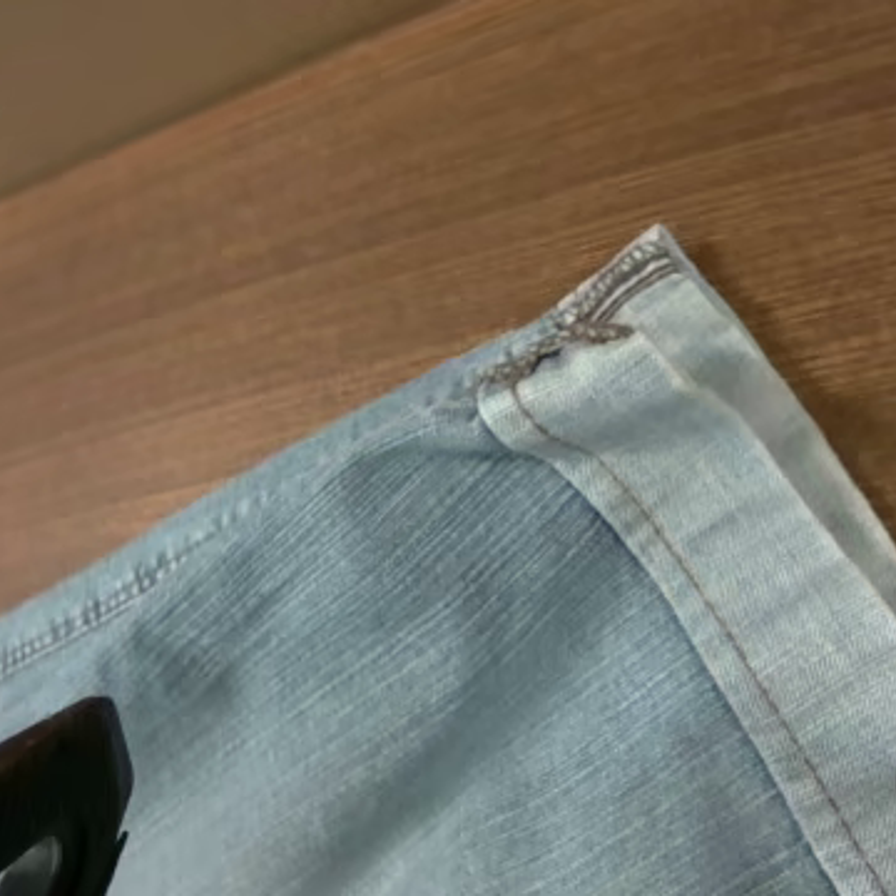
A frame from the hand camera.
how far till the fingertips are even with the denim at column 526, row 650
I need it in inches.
That'd be 2.8 inches.
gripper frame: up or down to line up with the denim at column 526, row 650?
Move down.
